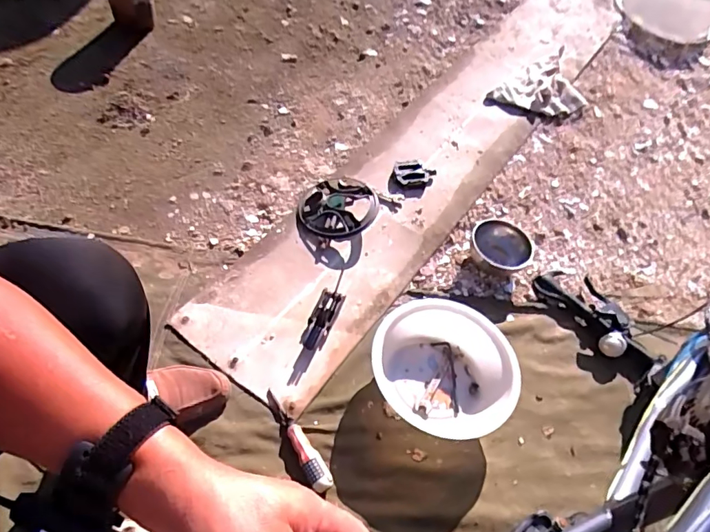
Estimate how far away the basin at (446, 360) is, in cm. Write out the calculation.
Edge pixels: (371, 367), (520, 367)
Physical span ≈ 26.6 cm
Span in pixels = 520 - 371 = 149 px
Focal length ≈ 480 px
Depth = focal length · physical span / span in pixels = 480 · 26.6 / 149 = 85.7 cm
